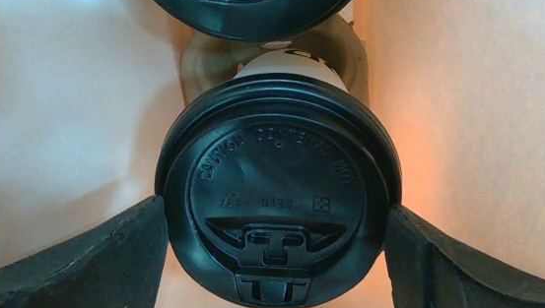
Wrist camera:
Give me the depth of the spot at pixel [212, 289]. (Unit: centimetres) 15.5cm or so.
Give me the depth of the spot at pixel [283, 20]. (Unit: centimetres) 14.6cm or so.
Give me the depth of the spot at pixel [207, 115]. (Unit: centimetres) 13.3cm or so.
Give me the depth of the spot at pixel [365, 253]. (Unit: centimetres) 14.2cm or so.
